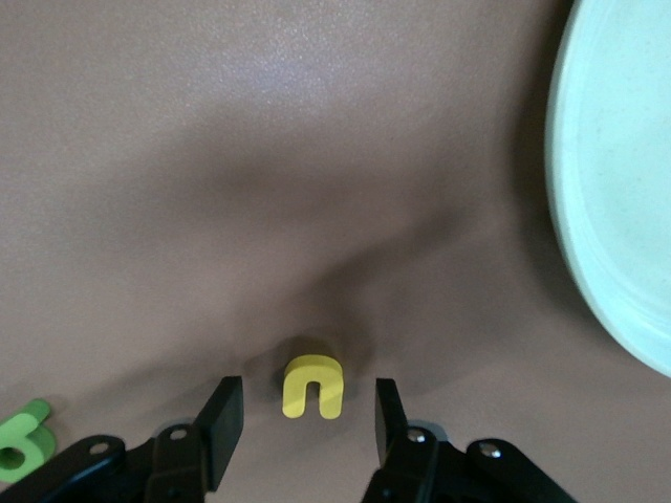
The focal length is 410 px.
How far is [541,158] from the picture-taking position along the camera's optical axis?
0.140 metres

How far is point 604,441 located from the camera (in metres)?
0.179

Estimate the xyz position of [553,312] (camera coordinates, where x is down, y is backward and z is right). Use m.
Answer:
(0.023, -0.158, 0.084)

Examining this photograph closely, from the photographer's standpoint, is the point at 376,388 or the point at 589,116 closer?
the point at 589,116

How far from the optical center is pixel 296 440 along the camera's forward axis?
0.558 ft

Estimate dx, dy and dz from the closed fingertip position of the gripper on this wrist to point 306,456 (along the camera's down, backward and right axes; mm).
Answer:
(27, -9, -3)

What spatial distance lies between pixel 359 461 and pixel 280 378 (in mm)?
54

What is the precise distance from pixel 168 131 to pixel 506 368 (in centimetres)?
15.5

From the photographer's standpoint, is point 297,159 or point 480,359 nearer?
point 297,159

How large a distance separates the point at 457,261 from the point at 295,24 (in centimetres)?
9.7

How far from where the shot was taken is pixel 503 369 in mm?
165

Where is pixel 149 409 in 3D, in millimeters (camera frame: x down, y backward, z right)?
(63, -162, -76)

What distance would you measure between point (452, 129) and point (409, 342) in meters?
0.081

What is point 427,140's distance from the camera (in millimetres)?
137

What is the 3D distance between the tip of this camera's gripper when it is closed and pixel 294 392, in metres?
0.012

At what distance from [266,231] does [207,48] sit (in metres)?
0.061

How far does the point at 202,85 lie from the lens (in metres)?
0.128

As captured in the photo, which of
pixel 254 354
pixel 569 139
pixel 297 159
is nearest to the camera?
pixel 569 139

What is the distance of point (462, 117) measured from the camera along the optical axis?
13.5 centimetres

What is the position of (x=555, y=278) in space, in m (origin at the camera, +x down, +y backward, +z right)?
(0.010, -0.154, 0.083)

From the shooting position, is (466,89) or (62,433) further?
(62,433)

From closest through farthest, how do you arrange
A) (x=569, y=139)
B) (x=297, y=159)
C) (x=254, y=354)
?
(x=569, y=139) < (x=297, y=159) < (x=254, y=354)

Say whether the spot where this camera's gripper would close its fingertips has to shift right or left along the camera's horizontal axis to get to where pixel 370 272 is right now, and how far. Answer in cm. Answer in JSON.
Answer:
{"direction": "right", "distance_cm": 2.3}

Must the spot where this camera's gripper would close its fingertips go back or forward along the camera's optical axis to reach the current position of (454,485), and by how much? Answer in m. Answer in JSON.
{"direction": "back", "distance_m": 0.061}

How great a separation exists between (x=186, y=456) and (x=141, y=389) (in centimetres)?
6.8

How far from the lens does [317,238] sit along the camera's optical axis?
0.145 metres

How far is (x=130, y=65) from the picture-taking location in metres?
0.125
